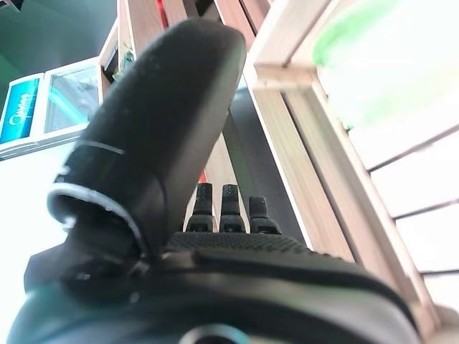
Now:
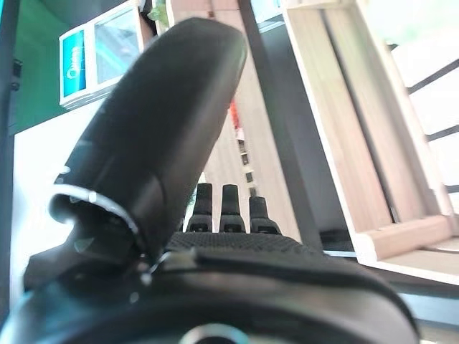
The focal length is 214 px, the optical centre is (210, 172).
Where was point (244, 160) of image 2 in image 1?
hidden
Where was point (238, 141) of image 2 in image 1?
hidden
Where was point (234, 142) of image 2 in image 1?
hidden
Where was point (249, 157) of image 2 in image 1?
hidden
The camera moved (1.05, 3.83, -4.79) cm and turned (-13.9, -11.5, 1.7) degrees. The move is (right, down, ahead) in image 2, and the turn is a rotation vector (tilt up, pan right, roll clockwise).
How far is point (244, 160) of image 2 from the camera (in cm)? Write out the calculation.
Match in image 1: hidden, so can't triangulate
Depth by eye ~ 34.3 cm
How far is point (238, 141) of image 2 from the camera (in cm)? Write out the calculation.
Match in image 1: hidden, so can't triangulate
Depth by eye ~ 34.7 cm
